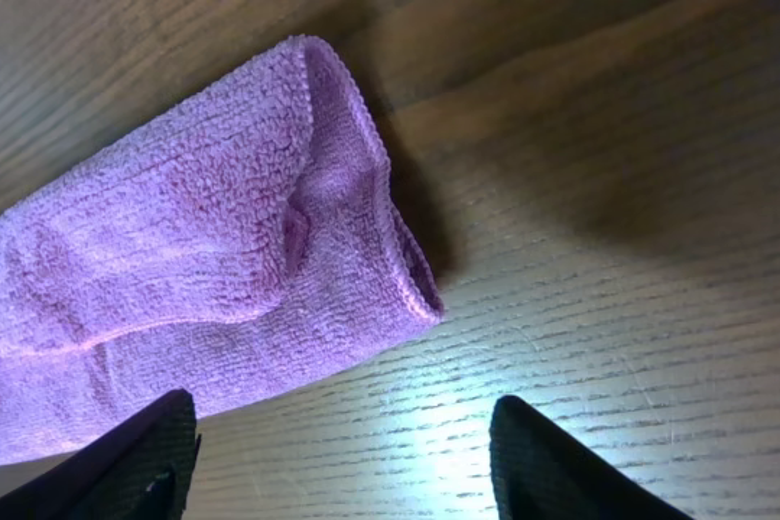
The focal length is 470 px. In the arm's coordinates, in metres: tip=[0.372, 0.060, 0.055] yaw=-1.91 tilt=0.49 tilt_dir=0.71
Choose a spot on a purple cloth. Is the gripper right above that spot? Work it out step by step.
Purple cloth: pixel (208, 267)
Going straight down, the gripper lands at: (426, 330)
Error right in the picture ≈ -0.066 m
Error up in the picture ≈ 0.020 m
Picture right, in the arm's axes = (cos(yaw), sin(yaw)) = (cos(-1.91), sin(-1.91)) = (-0.333, -0.943)
Picture up, in the arm's axes = (-sin(yaw), cos(yaw)) = (0.943, -0.333)
Move = error right × picture right + error up × picture up = -0.066 × (-0.333, -0.943) + 0.020 × (0.943, -0.333) = (0.041, 0.056) m
Target = tip + move = (0.372, 0.060) + (0.041, 0.056) = (0.413, 0.116) m
Length of the move = √(0.041² + 0.056²) = 0.069 m
Lined up (within 0.02 m)? 0.069 ≥ 0.02, so no
